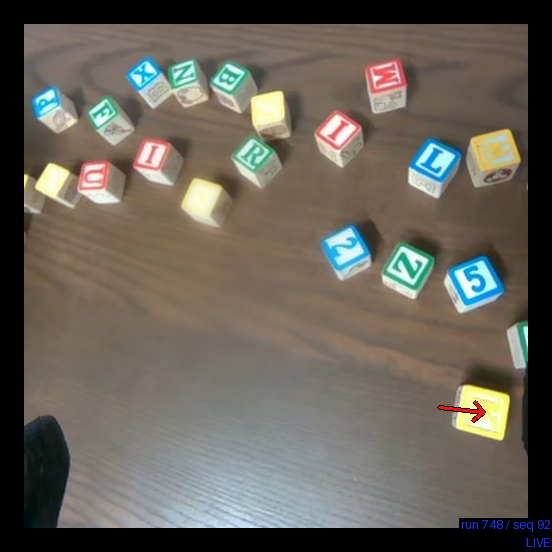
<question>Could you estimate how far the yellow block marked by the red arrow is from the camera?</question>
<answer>0.305 metres</answer>
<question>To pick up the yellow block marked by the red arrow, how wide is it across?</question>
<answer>0.034 metres</answer>
